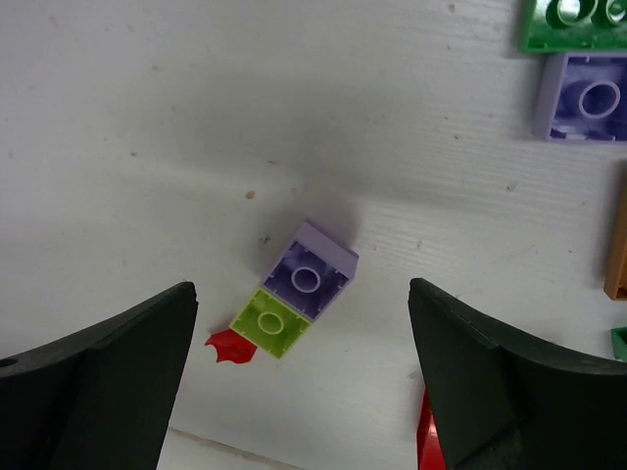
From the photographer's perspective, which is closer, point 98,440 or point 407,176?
point 98,440

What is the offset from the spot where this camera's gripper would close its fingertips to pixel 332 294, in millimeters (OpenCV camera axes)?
(13, 6, 24)

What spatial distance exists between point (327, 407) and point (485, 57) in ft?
0.731

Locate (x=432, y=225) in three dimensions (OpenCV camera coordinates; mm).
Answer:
(59, -6, 194)

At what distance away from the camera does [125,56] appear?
0.192 metres

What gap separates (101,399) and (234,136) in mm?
144

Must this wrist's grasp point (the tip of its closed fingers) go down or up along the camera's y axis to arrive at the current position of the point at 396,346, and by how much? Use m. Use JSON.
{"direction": "down", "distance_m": 0.045}

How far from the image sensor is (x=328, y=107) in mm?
182

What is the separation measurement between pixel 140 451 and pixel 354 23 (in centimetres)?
17.4

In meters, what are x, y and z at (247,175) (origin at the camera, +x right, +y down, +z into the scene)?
(-0.036, -0.033, 0.204)

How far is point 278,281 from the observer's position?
17.9 cm

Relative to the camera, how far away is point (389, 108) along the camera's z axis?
6.95 inches

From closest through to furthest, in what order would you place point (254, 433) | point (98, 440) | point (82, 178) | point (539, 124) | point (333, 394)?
1. point (98, 440)
2. point (539, 124)
3. point (82, 178)
4. point (333, 394)
5. point (254, 433)

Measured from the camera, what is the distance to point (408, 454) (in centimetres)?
26.1

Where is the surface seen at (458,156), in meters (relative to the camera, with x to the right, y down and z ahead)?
(0.066, -0.038, 0.179)

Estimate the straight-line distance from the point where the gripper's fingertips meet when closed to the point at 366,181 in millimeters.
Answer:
71

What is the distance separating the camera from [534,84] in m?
0.161

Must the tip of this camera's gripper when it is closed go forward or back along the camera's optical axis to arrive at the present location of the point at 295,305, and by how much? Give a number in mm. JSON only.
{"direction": "forward", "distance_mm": 30}

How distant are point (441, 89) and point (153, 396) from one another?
0.161 meters

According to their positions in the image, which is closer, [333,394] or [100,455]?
[100,455]

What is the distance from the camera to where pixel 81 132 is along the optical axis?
8.43 inches

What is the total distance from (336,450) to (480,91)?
0.247 m

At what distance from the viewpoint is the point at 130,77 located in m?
0.196

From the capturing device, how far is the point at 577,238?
0.182 metres

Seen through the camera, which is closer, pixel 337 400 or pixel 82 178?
pixel 82 178

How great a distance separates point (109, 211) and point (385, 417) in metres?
0.217

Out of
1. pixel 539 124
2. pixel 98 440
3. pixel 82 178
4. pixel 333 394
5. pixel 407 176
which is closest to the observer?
pixel 98 440
